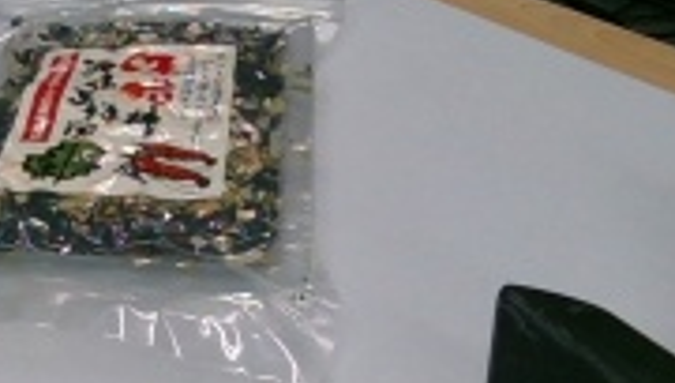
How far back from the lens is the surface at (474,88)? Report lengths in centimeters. 43.0 centimeters, roughly.
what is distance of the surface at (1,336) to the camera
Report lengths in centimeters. Around 28.6 centimeters.
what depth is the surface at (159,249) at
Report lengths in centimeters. That's 31.1 centimeters.
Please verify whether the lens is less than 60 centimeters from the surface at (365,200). yes
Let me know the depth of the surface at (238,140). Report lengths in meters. The surface at (238,140) sits about 0.365 meters away.
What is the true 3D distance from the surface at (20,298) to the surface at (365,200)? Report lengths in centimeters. That's roughly 15.1 centimeters.
